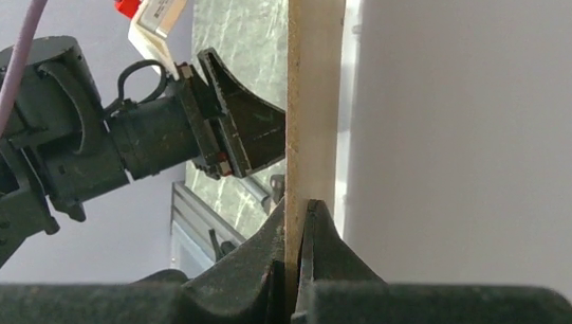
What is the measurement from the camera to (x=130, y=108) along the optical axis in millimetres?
348

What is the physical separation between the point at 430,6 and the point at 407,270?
0.20 meters

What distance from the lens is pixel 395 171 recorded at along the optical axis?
352mm

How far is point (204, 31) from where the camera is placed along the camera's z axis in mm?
648

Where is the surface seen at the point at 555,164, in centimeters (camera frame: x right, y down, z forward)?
(15.3, 0.2, 24.8)

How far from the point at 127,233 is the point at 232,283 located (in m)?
0.74

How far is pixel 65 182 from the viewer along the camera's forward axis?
0.34 m

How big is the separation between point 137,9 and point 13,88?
10.3 centimetres

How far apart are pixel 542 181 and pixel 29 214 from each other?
0.33m

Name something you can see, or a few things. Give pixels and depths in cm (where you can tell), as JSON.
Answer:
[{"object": "board", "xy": [317, 57]}, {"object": "white sheet", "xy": [552, 110], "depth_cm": 24.8}]

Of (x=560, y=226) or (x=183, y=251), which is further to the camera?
(x=183, y=251)

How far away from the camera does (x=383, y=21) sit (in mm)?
348

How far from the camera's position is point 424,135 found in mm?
325

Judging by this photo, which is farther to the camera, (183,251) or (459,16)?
(183,251)

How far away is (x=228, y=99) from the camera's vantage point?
1.146ft

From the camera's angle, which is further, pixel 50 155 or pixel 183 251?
pixel 183 251

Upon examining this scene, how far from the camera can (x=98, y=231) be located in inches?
29.35

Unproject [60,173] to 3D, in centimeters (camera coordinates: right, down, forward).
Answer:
(-15.7, 0.7, 33.2)
